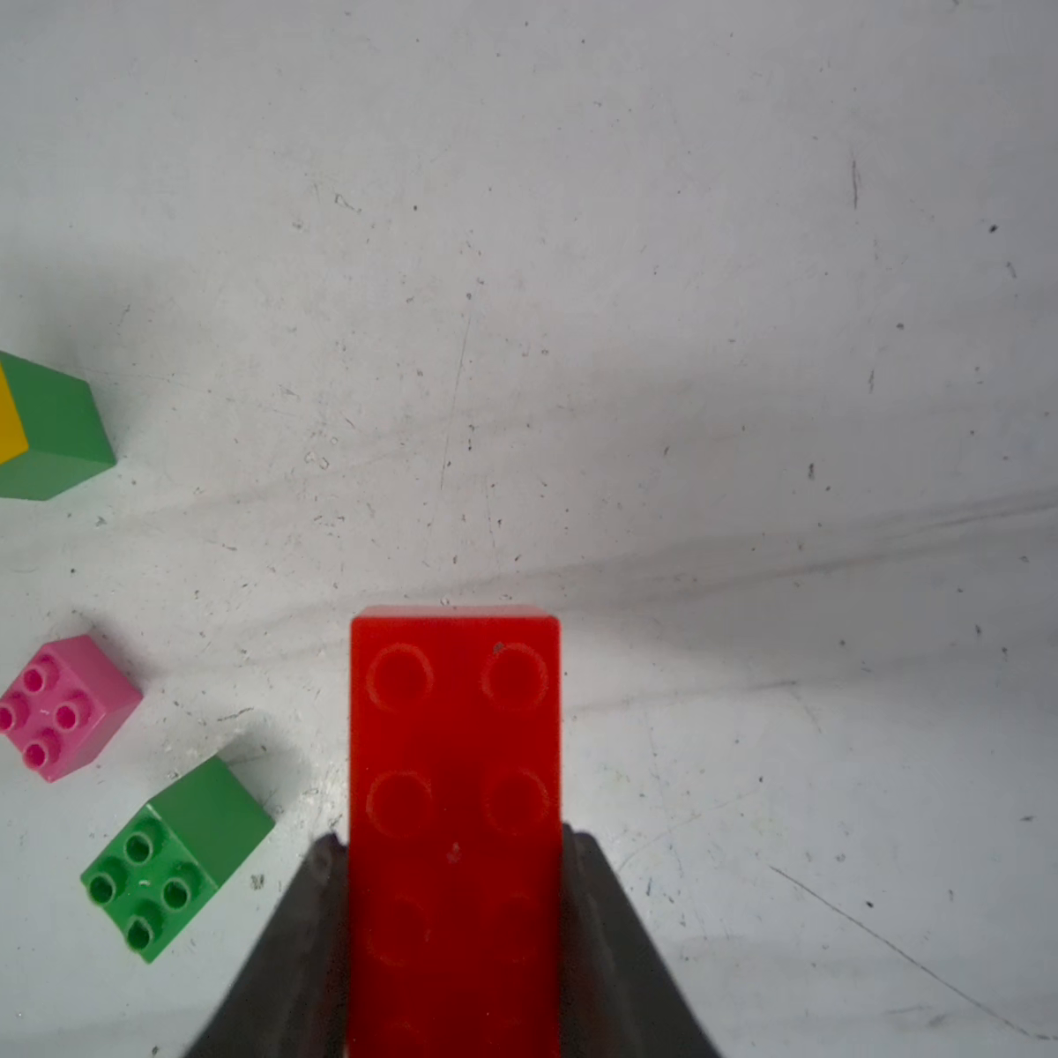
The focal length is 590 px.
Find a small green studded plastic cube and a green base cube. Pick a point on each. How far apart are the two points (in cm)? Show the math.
Small green studded plastic cube: pixel (194, 831), depth: about 17.5 cm
Green base cube: pixel (70, 453), depth: about 19.5 cm
Difference in the image plane: about 11.7 cm
Depth difference = 19.5 - 17.5 = 2.0 cm
Total distance = sqrt(difference in the image plane^2 + depth difference^2) = sqrt(11.7^2 + 2.0^2) = 11.9 cm
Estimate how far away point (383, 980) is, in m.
0.078
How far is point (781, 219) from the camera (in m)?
0.189
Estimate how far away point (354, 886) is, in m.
0.080
